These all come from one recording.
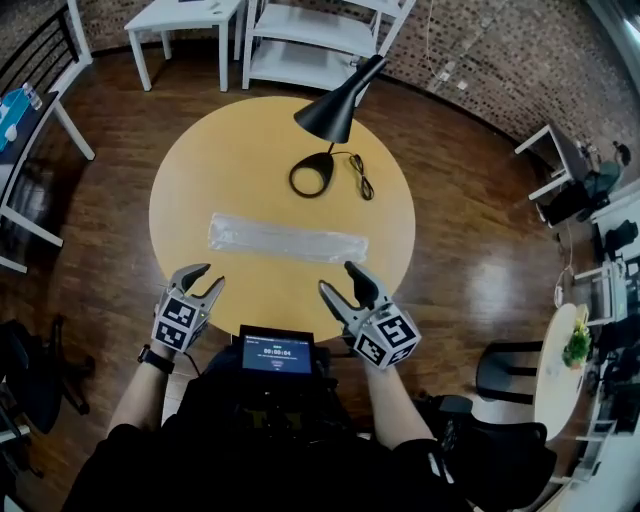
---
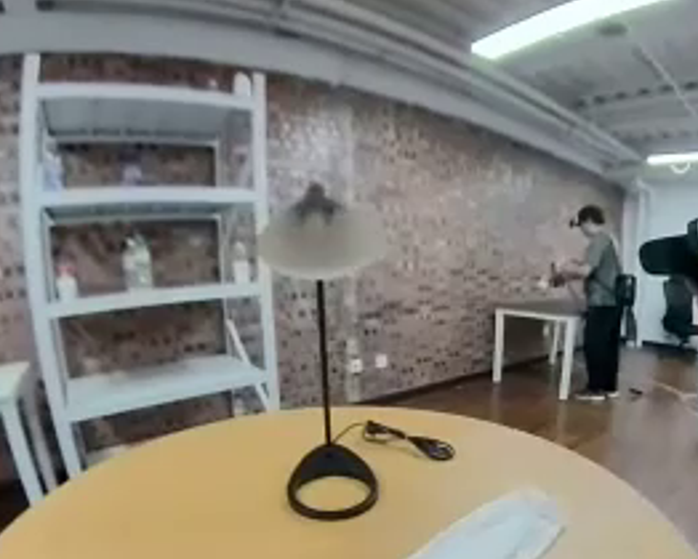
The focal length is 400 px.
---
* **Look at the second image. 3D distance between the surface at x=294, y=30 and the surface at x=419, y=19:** 1.13 m
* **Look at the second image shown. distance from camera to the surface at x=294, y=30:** 2.42 m
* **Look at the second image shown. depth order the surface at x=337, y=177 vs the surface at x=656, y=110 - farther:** the surface at x=656, y=110
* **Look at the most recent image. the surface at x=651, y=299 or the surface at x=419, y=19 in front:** the surface at x=419, y=19
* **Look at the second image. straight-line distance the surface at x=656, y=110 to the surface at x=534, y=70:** 1.87 m
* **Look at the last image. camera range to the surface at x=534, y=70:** 3.57 m
